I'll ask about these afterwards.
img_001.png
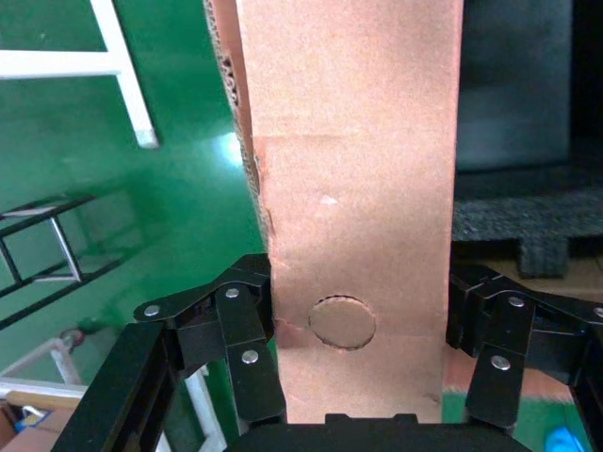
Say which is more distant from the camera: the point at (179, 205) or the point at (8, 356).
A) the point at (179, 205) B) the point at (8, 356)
B
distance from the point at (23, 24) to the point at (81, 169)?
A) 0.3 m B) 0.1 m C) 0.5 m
C
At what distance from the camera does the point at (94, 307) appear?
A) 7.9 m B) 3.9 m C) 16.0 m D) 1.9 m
D
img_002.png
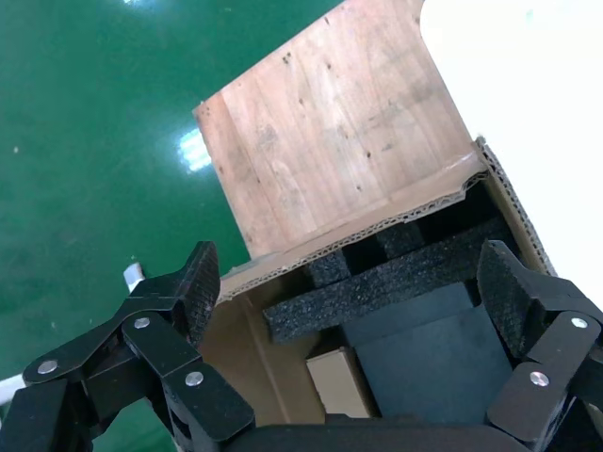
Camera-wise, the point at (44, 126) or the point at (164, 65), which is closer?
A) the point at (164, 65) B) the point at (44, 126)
A
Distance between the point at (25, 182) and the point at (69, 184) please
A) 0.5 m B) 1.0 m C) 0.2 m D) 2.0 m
C
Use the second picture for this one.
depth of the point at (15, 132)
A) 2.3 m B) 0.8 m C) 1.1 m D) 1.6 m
D
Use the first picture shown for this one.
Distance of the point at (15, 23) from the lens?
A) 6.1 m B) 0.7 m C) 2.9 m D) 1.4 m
D
